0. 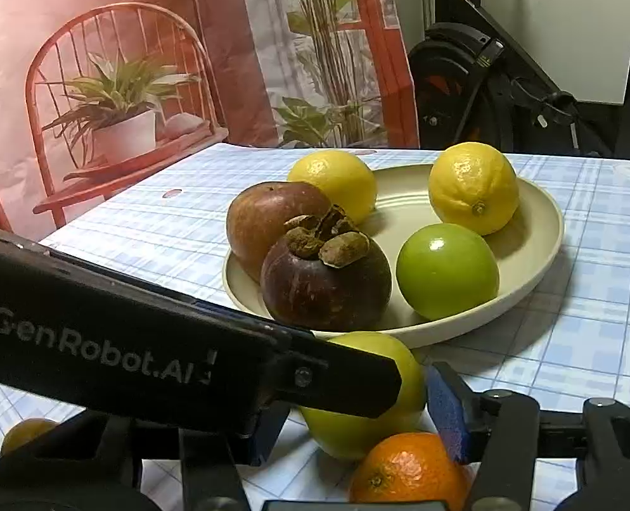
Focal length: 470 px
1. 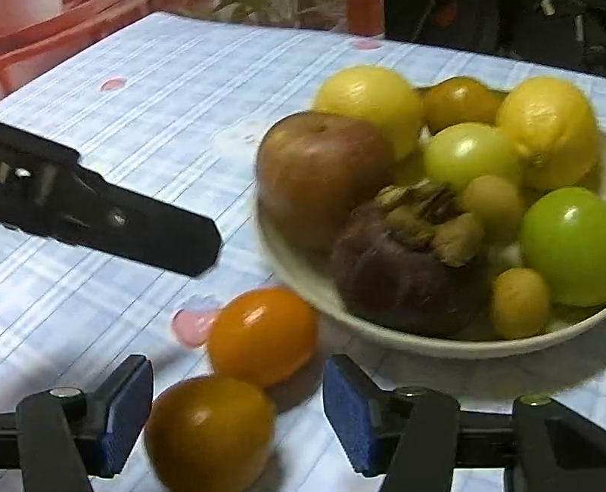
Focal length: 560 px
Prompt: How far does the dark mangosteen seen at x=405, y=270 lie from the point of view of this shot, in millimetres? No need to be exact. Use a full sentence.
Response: Seen from the camera, the dark mangosteen seen at x=405, y=270 lies at a depth of 182 millimetres.

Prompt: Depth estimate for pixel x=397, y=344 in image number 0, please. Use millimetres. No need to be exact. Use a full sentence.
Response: The distance between the lens and pixel x=397, y=344 in image number 0 is 138 millimetres.

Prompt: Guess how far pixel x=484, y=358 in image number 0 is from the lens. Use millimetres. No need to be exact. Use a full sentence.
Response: The camera sees pixel x=484, y=358 in image number 0 at a depth of 191 millimetres.

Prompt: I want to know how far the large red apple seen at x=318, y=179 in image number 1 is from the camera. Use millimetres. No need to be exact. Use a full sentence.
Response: The z-distance from the camera to the large red apple seen at x=318, y=179 in image number 1 is 220 millimetres.

